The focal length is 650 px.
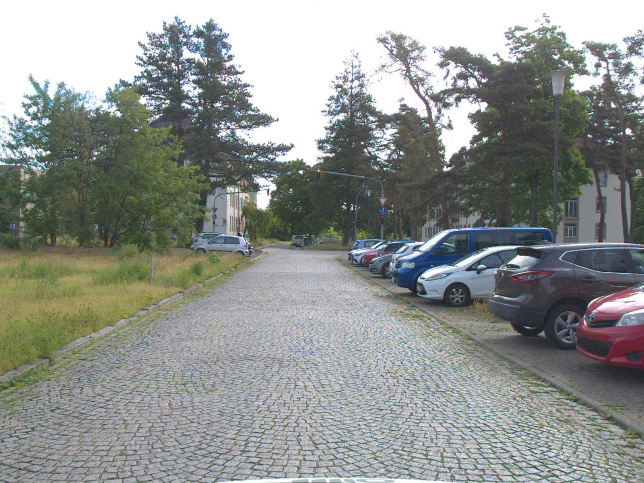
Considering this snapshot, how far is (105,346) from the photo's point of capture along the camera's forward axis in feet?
31.7

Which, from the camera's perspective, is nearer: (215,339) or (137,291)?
(215,339)

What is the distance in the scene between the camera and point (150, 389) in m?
6.71

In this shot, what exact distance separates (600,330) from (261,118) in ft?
193

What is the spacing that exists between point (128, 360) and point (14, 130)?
120 feet

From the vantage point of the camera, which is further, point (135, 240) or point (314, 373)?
point (135, 240)

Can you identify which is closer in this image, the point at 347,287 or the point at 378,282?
the point at 347,287

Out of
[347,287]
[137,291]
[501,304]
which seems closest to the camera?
[501,304]

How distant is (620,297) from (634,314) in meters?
0.81

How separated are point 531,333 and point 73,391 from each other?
8012 mm

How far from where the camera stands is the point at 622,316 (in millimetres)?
7856

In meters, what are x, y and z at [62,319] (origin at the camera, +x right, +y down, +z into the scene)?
(-4.02, 1.16, 10.00)

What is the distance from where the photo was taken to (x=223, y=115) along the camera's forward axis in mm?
63650

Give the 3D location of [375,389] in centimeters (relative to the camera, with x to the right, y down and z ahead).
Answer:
(57, 149, 692)

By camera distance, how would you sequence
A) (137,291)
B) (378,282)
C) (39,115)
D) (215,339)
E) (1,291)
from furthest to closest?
1. (39,115)
2. (378,282)
3. (137,291)
4. (1,291)
5. (215,339)

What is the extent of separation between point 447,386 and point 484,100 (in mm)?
36404

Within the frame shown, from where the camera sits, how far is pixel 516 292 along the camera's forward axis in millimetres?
10446

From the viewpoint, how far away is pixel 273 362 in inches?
321

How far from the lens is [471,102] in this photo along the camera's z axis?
41.6 m

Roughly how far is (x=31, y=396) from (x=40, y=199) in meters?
33.3

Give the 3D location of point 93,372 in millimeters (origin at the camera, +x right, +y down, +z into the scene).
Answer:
(-2669, 1468, 7560)

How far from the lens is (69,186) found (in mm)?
37484

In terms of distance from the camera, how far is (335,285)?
2198 centimetres
